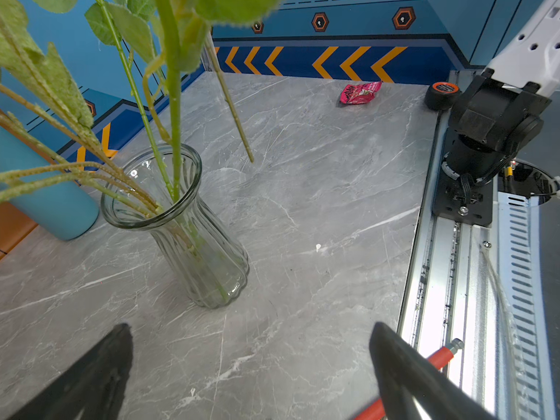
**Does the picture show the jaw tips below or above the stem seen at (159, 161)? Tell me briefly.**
The jaw tips appear below the stem seen at (159, 161) in the picture.

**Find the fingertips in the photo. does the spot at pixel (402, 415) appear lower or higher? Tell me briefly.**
The spot at pixel (402, 415) is lower in the photo.

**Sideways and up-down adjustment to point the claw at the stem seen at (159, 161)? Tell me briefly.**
It needs 94 mm left and 3 mm up.

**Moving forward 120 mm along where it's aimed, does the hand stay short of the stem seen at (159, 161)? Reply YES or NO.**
YES

